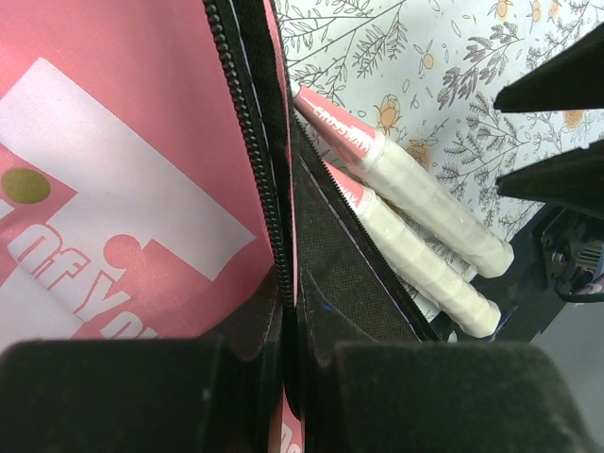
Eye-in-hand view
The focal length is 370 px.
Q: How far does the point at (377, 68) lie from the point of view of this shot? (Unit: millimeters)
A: 210
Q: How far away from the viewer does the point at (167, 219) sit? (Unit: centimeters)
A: 14.9
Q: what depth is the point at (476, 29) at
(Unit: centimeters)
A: 25.1
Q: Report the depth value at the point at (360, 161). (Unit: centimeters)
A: 17.9
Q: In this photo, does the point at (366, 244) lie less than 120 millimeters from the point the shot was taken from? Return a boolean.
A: False
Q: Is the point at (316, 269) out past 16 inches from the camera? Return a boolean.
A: False
